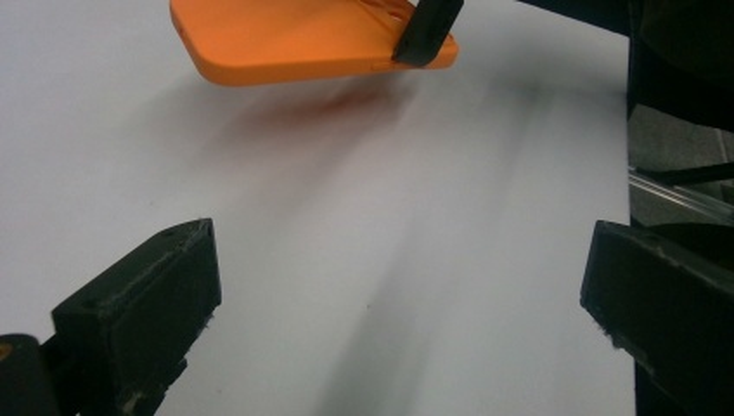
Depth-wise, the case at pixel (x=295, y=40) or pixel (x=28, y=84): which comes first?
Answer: The case at pixel (x=295, y=40), I think.
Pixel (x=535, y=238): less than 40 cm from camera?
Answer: yes
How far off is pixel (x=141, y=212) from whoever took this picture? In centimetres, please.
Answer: Its depth is about 19.2 cm.
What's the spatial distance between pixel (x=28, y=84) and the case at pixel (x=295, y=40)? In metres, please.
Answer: Around 0.184 m, point to point.
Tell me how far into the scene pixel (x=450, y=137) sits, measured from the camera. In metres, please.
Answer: Maybe 0.266 m.
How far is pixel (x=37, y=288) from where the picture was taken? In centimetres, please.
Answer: 16.2 cm, roughly.
